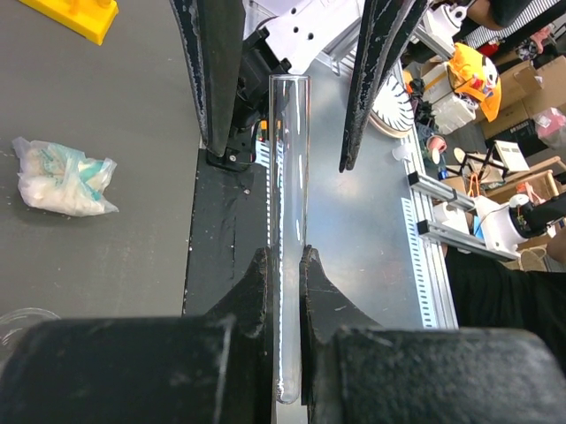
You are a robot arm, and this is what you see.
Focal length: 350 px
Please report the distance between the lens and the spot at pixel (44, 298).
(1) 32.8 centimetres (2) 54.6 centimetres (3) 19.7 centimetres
(1) 32.8 centimetres
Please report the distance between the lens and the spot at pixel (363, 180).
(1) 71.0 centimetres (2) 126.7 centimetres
(1) 71.0 centimetres
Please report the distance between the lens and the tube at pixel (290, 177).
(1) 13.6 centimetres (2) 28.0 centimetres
(1) 13.6 centimetres
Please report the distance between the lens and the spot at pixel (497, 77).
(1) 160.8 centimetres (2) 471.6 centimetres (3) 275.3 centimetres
(3) 275.3 centimetres
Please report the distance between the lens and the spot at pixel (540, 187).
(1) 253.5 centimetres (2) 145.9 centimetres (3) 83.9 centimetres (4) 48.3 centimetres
(1) 253.5 centimetres
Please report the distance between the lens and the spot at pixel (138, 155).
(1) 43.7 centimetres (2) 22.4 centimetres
(1) 43.7 centimetres
